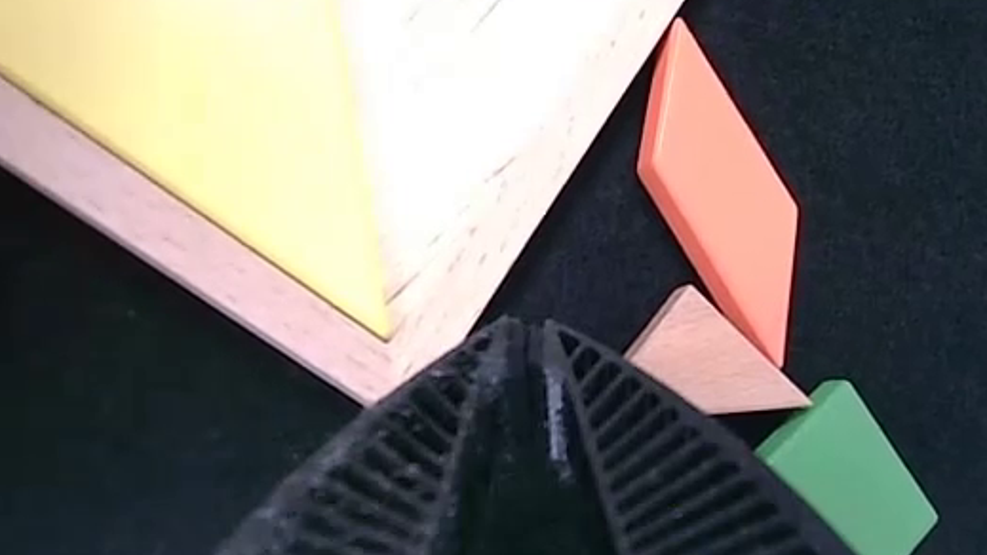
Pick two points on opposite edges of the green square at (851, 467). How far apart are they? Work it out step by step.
True span ≈ 3.6 cm
Opposite edges: (797, 413), (924, 539)
Span in pixels = √((924 - 797)² + (539 - 413)²) = 179 px
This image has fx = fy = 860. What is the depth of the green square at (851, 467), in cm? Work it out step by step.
Distance from the camera = focal length × true span / span in pixels = 860 × 3.6 / 179 = 17.3 cm
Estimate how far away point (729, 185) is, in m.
0.18
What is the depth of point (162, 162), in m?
0.14
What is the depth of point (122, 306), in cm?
14.0
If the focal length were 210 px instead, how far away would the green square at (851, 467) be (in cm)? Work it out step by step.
Distance from the camera = focal length × true span / span in pixels = 210 × 3.6 / 179 = 4.2 cm
